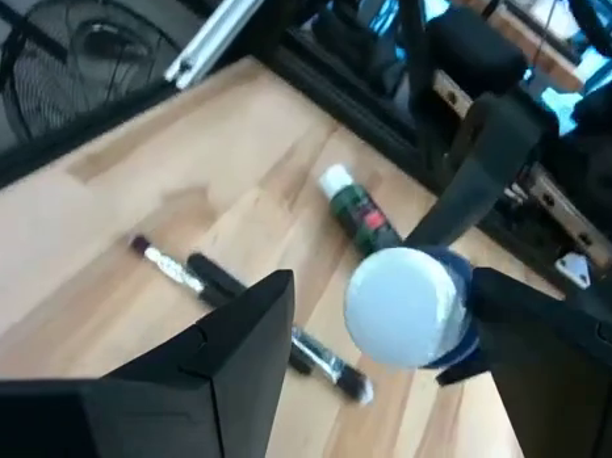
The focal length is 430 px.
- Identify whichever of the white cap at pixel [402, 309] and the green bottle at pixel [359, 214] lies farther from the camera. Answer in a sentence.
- The farther one is the green bottle.
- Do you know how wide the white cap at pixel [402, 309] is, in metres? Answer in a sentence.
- I'd put it at 0.026 m.
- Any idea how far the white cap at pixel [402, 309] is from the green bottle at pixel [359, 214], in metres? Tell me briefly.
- Just about 0.245 m.
